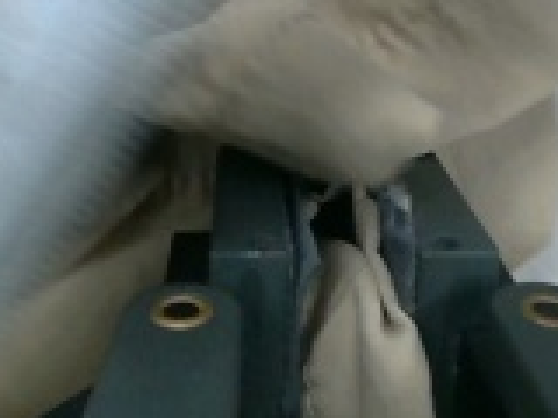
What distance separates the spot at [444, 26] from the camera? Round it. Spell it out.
Ten centimetres

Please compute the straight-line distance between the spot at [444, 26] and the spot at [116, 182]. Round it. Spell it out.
Five centimetres

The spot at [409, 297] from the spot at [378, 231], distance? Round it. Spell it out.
One centimetre

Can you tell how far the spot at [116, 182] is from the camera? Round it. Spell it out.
Ten centimetres

